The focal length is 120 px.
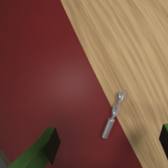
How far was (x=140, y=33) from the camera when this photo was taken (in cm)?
12.8

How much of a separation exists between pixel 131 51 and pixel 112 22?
0.152ft

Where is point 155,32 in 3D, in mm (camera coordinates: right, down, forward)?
(80, -61, 119)

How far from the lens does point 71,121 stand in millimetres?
199

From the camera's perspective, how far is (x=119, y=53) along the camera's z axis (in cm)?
14.5

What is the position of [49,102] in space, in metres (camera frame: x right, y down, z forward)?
(-0.064, 0.034, 0.220)

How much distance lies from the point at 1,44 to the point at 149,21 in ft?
1.250

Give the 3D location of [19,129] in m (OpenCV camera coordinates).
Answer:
(-0.185, 0.124, 0.307)

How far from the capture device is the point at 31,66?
23.5 centimetres

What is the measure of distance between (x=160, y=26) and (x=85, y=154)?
0.745 ft

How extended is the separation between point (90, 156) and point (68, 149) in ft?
0.154

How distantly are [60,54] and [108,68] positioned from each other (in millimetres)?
82

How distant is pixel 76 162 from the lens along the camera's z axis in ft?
0.699

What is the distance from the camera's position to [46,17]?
0.202 m

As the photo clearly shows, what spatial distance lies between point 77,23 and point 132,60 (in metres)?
0.097

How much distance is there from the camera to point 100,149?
7.08 inches

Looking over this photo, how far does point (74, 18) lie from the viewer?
172 mm

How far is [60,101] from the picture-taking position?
20.5 centimetres
